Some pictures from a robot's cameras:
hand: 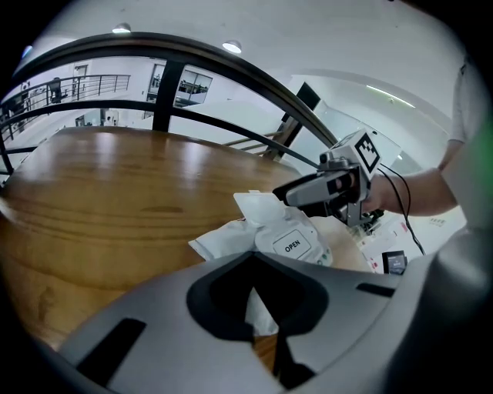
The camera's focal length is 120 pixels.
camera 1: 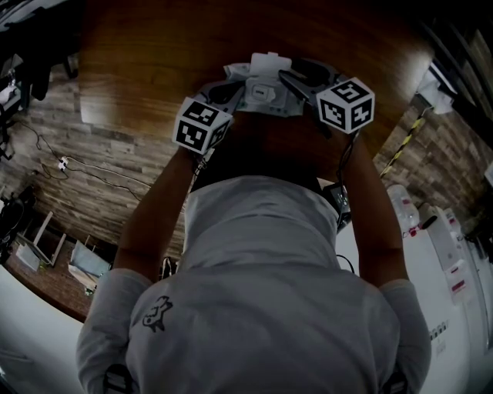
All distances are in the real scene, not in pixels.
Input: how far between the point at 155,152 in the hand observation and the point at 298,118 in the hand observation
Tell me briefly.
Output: Approximately 0.573m.
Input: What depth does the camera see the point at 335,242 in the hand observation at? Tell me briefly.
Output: Looks like 0.264m.
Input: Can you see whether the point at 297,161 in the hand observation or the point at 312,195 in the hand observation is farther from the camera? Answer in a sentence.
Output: The point at 297,161 in the hand observation is further.
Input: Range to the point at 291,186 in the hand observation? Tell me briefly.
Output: Roughly 0.209m from the viewpoint.
